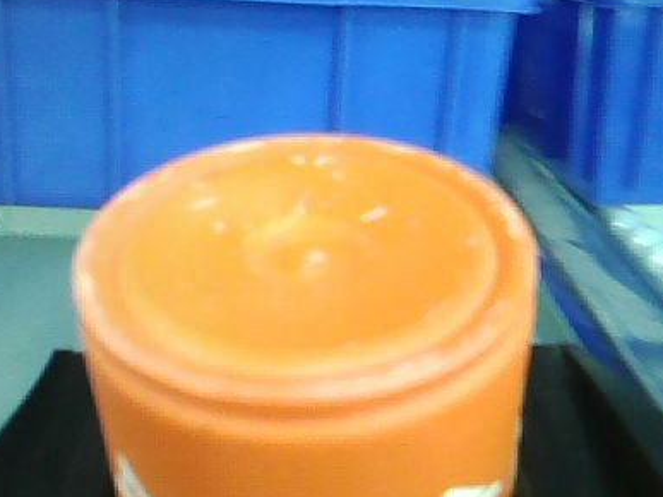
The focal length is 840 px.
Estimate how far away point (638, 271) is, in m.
0.492
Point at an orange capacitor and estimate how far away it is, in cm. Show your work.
Pixel: (307, 302)
Edge pixels: (88, 372), (526, 372)
Size in the image = 526 − 88 = 438 px
Physical size ≈ 4.0 cm
Distance from the camera = focal length × physical size / size in the image = 840 × 4.0 / 438 = 7.7 cm
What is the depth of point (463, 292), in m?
0.077
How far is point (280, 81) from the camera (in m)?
0.514
